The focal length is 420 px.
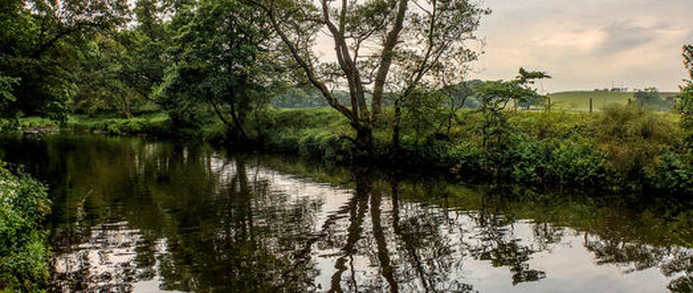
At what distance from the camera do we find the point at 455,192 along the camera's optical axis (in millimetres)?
15665

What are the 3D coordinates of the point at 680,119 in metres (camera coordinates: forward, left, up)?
(14.50, -11.42, 0.91)

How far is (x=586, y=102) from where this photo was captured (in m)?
50.5

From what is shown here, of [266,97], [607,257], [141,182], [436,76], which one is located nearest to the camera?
[607,257]

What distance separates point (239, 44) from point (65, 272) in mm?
26076

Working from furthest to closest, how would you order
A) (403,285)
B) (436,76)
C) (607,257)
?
(436,76)
(607,257)
(403,285)

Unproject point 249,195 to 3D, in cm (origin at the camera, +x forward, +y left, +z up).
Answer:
(1544, 352, -178)

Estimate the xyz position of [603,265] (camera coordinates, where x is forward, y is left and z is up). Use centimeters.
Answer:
(802, -484, -224)

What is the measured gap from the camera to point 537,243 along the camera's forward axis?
31.0 ft

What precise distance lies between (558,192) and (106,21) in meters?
20.3

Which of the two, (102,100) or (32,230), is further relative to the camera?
(102,100)

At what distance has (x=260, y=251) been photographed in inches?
352

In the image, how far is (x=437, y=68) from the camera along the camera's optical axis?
21437mm

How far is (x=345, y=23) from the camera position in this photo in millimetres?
23140

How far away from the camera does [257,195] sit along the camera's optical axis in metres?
15.5

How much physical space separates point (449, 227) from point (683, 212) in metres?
7.01

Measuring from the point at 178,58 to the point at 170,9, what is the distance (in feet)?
27.1

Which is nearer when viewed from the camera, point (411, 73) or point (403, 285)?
point (403, 285)

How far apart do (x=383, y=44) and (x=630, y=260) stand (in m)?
17.1

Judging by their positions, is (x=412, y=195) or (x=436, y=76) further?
(x=436, y=76)

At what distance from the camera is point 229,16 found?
30869 millimetres

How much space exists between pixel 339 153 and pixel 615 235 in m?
18.0

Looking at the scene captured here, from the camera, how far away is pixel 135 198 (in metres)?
14.7
